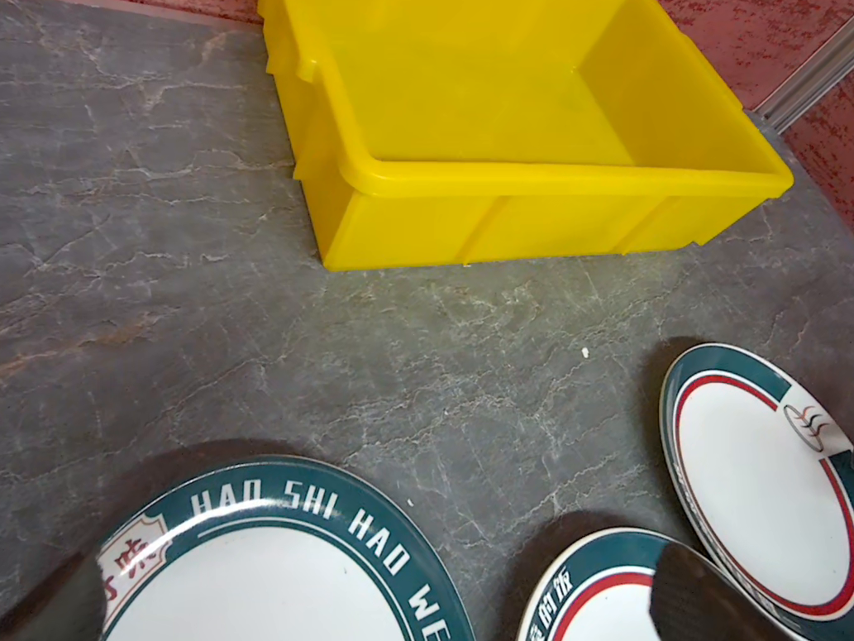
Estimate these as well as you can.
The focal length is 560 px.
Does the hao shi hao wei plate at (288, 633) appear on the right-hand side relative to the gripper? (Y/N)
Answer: N
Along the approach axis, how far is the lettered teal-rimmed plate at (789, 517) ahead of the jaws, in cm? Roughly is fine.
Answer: Estimated 20 centimeters.
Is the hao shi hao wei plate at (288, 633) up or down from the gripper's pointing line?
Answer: Go down.
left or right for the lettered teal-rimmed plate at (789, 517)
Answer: Pretty sure it's right.
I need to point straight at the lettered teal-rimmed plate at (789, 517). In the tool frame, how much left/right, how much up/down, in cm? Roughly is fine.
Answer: Shift 27 centimeters right and 22 centimeters down.
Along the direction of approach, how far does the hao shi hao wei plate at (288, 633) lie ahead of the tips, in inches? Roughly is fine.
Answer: Something like 3 inches.
